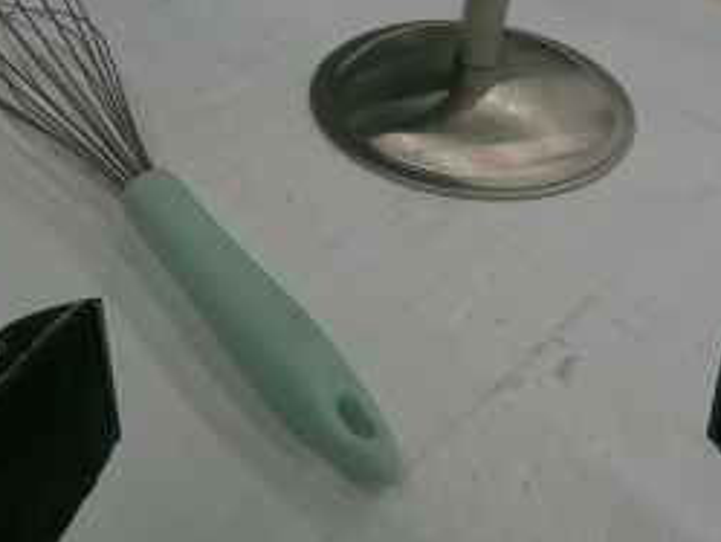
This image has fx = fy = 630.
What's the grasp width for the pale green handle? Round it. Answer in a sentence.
To fit around the pale green handle, the fingers should spread 2 cm.
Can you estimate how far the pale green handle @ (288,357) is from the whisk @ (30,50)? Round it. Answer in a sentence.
A straight line from the whisk @ (30,50) to the pale green handle @ (288,357) would be 25 cm long.
